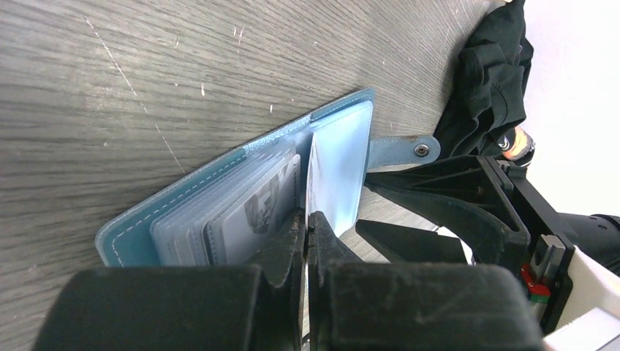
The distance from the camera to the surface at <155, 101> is 9 cm.
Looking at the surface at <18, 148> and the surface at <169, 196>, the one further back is the surface at <169, 196>.
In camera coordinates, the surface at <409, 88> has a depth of 25 cm.
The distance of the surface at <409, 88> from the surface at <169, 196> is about 21 cm.
